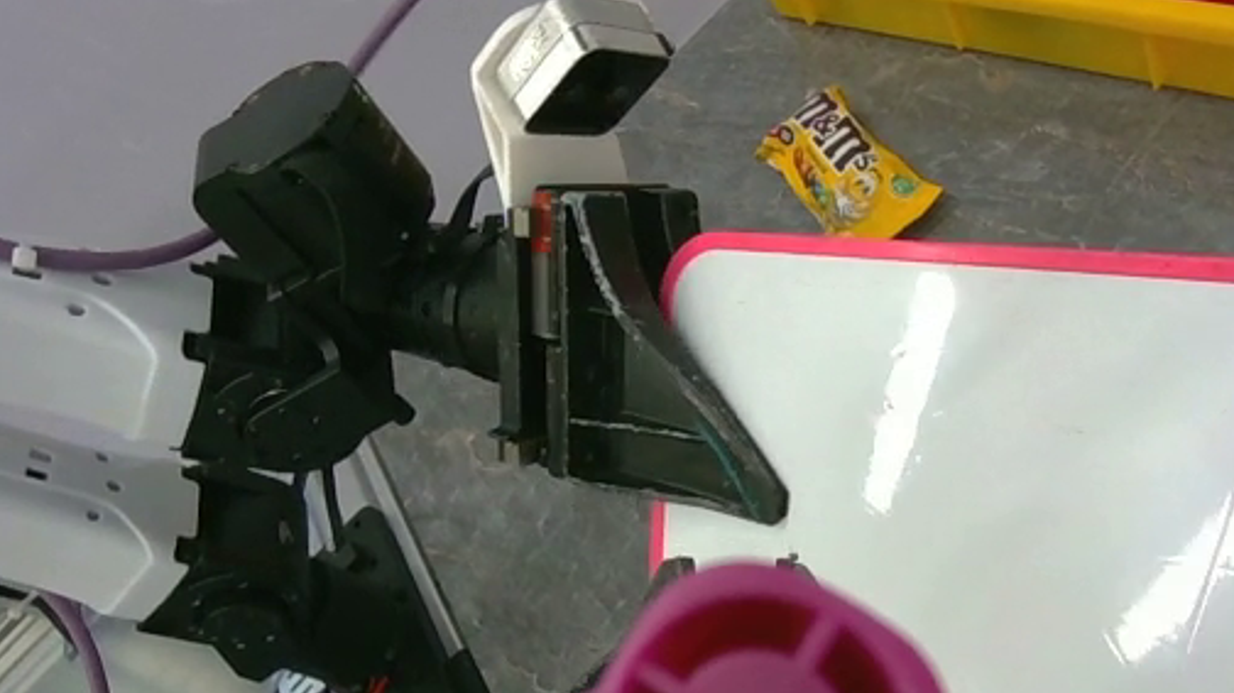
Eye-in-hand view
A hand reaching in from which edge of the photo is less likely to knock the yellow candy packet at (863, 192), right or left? left
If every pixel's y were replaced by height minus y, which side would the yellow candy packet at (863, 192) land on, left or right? right
